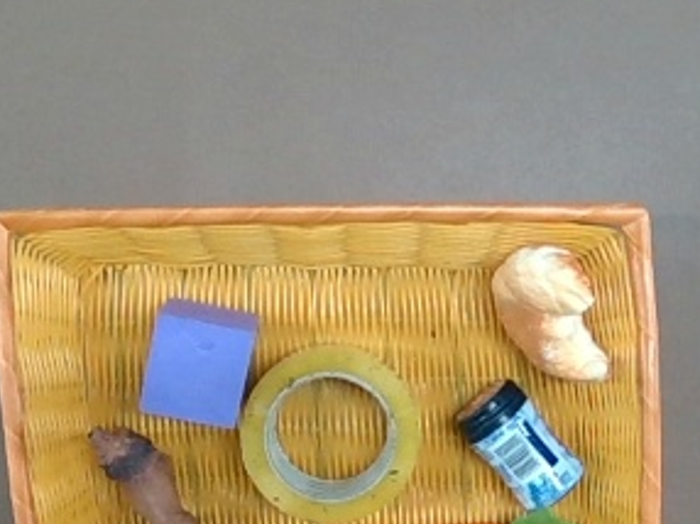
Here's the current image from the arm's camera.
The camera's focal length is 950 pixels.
Q1. Answer with the object that is smaller in real life, the yellow basket at 378,280 or the tape.
A1. tape

Q2. Should the yellow basket at 378,280 go down or up in the frame in order to reach the tape?
A2. down

